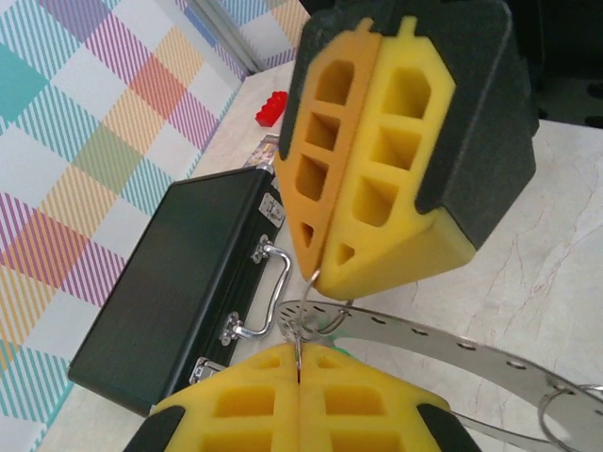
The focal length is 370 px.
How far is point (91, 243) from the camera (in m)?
0.598
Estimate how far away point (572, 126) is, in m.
0.324
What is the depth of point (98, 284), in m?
0.604
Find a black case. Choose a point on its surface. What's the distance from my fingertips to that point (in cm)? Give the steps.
Where the fingertips would meet: at (299, 367), depth ≈ 9.3 cm
Black case: at (170, 282), depth ≈ 42.4 cm
Ahead = object depth - fingertip depth = 42.4 - 9.3 = 33.1 cm
Right of the fingertips ≈ -14.5 cm
Down from the fingertips ≈ 2.9 cm
Total distance = √(ahead² + right² + down²) = √(33.1² + (-14.5)² + 2.9²) = 36.3 cm
